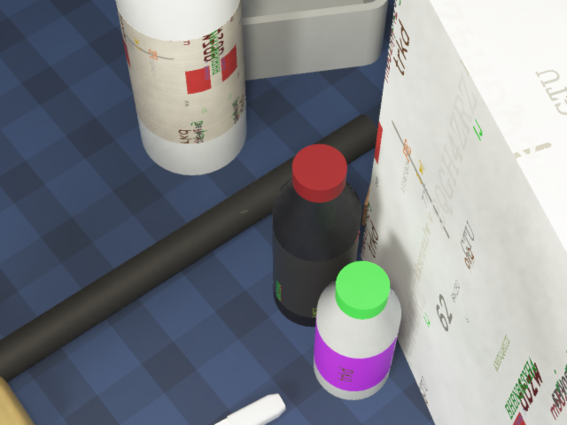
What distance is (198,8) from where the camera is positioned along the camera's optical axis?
657 mm

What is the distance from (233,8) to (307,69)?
17.3cm

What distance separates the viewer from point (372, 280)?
2.102ft

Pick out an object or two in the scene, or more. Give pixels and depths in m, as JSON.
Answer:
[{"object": "bottle", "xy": [356, 332], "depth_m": 0.650}]

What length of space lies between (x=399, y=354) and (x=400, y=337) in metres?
0.012

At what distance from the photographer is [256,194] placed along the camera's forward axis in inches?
30.35

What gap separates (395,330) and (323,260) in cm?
5.8

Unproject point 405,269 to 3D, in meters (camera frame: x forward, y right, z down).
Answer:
(0.676, 0.072, 0.034)

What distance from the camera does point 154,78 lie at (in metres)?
0.716

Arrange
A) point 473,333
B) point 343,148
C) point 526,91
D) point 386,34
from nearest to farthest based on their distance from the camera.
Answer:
1. point 526,91
2. point 473,333
3. point 343,148
4. point 386,34

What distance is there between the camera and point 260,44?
816 millimetres

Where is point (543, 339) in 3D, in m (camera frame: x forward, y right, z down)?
(0.493, 0.111, 0.054)

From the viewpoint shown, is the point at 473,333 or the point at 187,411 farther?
the point at 187,411

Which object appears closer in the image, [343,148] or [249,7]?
[343,148]

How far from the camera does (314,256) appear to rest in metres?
0.665

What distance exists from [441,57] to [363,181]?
11.78 inches

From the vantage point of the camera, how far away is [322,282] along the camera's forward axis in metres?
0.695

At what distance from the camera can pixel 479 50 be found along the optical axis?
19.26 inches
